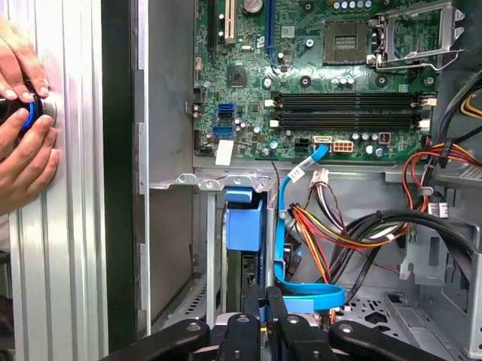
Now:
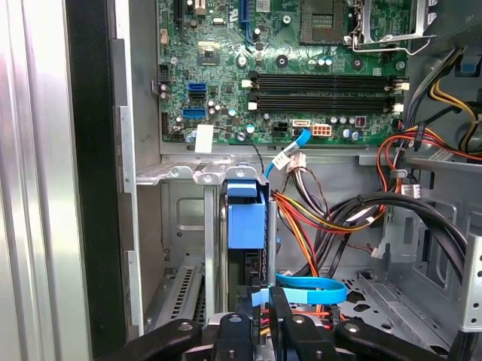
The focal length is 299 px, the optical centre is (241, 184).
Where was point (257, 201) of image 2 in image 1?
[254, 208]
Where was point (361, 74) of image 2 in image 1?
[385, 91]
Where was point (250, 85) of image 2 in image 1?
[272, 104]
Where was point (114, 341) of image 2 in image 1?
[125, 321]
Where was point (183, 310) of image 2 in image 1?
[197, 310]
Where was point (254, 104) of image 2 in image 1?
[276, 122]
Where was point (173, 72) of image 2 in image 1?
[206, 94]
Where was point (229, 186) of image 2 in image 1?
[227, 192]
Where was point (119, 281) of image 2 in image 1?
[131, 269]
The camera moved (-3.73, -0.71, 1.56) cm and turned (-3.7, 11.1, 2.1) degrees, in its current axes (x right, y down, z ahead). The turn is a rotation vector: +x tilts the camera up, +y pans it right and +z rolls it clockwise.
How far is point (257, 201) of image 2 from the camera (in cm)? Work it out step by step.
Same point in image 1: (254, 208)
Lens distortion: small
With the camera's turn undone = (254, 208) rotated by (3.7, -11.1, -2.1) degrees = (196, 189)
Shift in x = 196 - 257 = -61 px
Pixels from centre = 196 - 241 = -45 px
Depth = (focal length · move right - pixels from centre · move ahead) / shift = (299 · (-3.73) - (-45) · 1.56) / (-61) = (-1115.27 - (-70.2)) / (-61) = -1045.07 / (-61) = 17.1 cm
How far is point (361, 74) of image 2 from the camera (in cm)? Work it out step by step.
Same point in image 1: (385, 91)
Lens distortion: small
With the camera's turn undone = (385, 91) rotated by (3.7, -11.1, -2.1) degrees = (318, 73)
Shift in x = 318 - 361 = -43 px
Pixels from centre = 318 - 241 = 77 px
Depth = (focal length · move right - pixels from centre · move ahead) / shift = (299 · (-3.73) - 77 · 1.56) / (-43) = (-1115.27 - 120.12) / (-43) = -1235.39 / (-43) = 28.7 cm
